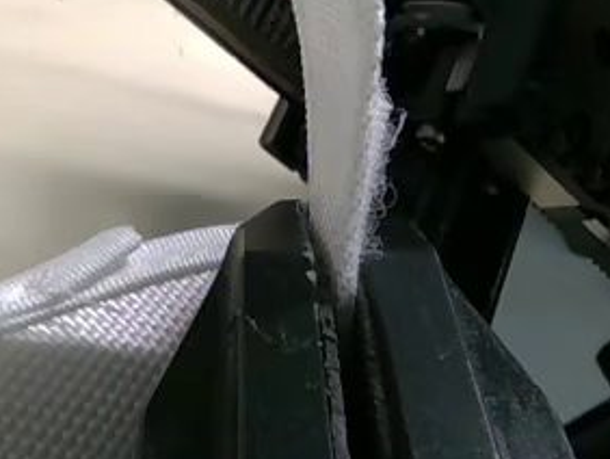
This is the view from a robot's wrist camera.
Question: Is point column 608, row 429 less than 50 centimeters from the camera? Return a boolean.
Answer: False

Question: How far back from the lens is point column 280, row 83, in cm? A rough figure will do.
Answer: ~14 centimeters.

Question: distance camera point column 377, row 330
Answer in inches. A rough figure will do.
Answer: ~3 inches.

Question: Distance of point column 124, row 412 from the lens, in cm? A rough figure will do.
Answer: ~9 centimeters.

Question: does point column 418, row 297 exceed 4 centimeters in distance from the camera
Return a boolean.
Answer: True

